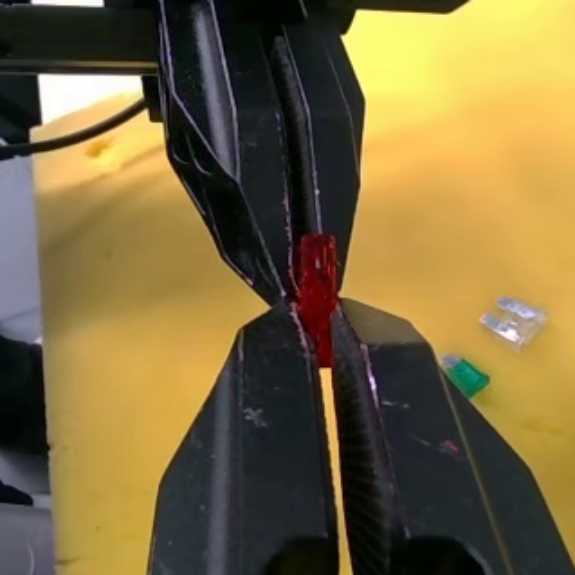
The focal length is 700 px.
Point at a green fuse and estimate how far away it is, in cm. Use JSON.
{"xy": [478, 379], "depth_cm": 24.6}
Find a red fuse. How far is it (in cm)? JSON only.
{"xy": [318, 301], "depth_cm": 9.5}
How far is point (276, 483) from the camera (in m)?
0.061
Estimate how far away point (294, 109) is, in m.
0.116
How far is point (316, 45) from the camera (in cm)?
12.6
